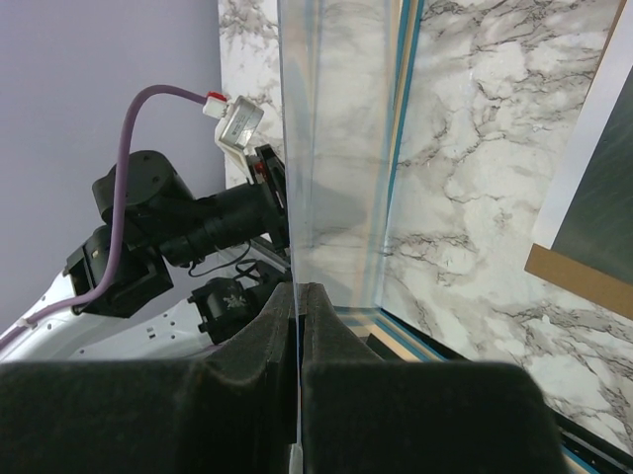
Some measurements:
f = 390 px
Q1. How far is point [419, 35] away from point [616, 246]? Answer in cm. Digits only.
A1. 23.6

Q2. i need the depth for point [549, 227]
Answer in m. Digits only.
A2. 0.282

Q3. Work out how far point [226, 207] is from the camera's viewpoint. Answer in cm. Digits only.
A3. 37.5

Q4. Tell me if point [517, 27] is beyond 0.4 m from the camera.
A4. No.

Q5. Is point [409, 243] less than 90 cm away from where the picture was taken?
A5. Yes.

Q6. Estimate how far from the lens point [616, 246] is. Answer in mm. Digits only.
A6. 250

